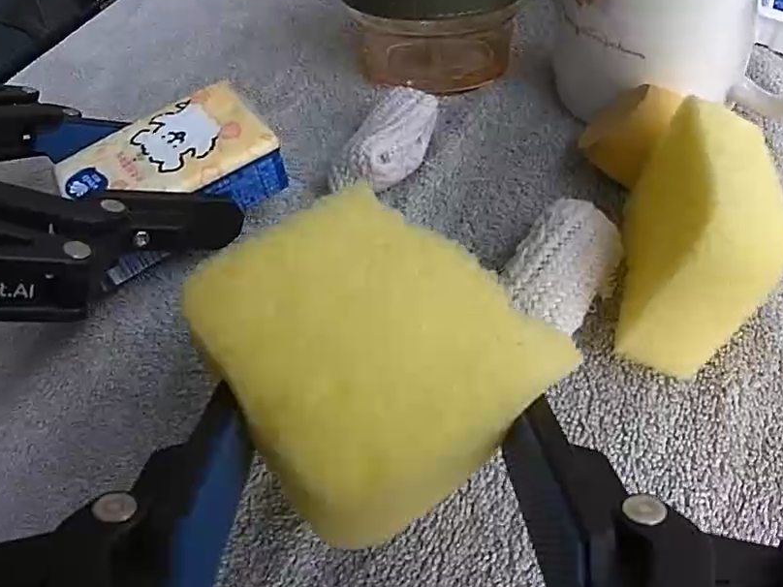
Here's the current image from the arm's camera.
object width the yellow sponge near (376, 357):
5.5 centimeters
